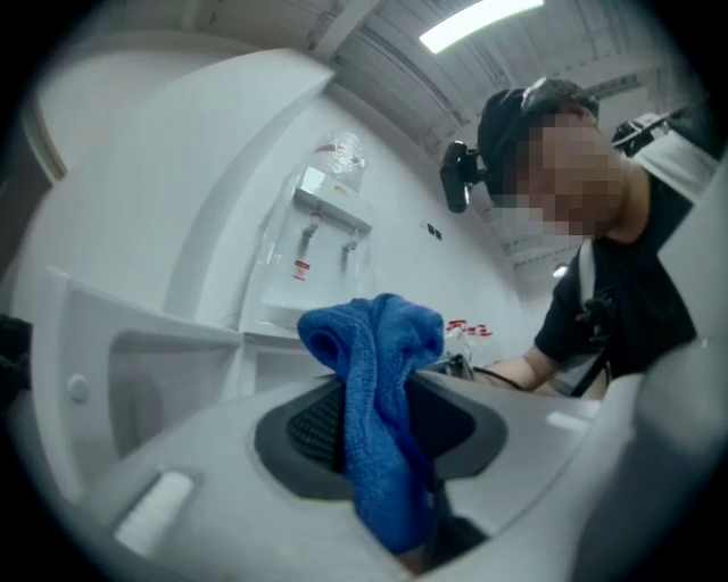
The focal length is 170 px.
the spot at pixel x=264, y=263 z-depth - 11.5 inches
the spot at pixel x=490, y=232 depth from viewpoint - 113.9 inches
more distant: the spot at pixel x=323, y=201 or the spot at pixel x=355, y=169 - the spot at pixel x=355, y=169
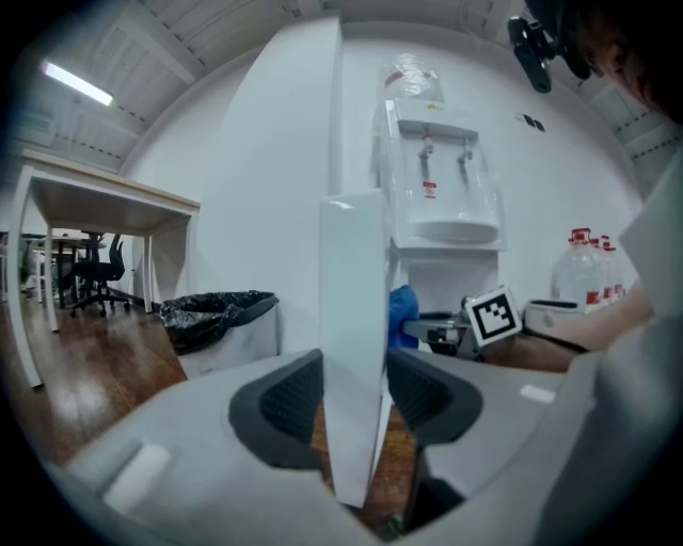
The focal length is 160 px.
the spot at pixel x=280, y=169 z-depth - 16.1 inches
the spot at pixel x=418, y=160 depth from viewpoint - 13.5 inches
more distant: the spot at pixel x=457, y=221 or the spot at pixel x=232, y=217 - the spot at pixel x=232, y=217
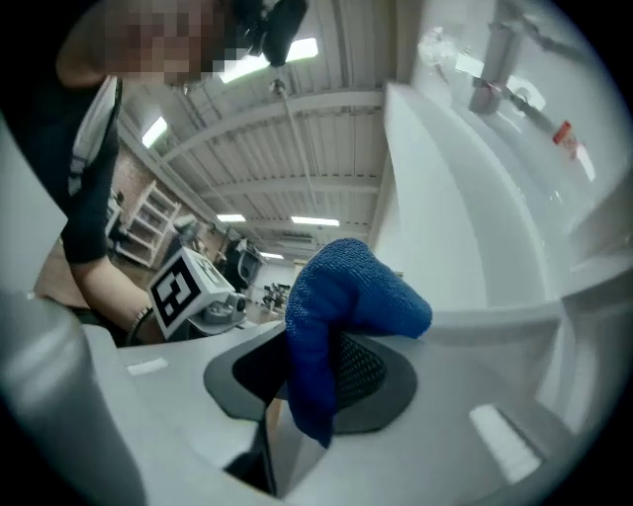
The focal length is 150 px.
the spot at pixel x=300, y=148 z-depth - 85.9 inches
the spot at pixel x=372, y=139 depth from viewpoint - 76.2 inches
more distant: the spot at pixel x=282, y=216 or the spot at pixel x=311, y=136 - the spot at pixel x=282, y=216
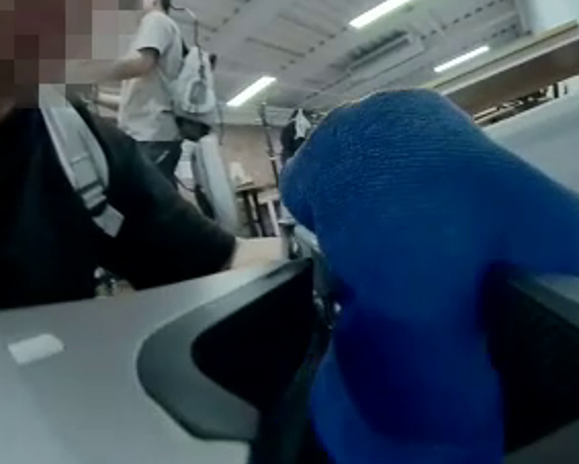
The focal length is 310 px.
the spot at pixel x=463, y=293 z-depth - 3.7 inches
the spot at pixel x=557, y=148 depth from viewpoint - 8.5 inches
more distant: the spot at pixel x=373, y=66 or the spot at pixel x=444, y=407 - the spot at pixel x=373, y=66
